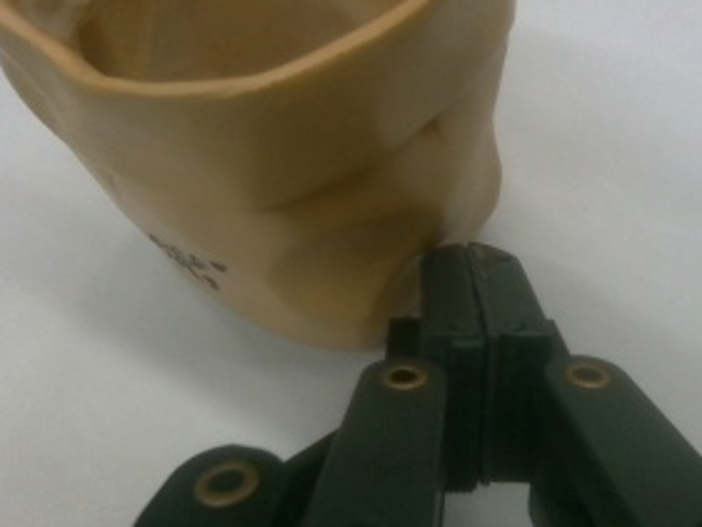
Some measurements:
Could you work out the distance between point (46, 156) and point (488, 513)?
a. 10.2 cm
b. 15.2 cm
b.
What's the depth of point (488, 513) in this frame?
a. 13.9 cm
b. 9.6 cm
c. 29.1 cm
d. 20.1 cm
b.
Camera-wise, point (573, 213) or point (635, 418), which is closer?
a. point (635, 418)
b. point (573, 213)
a.
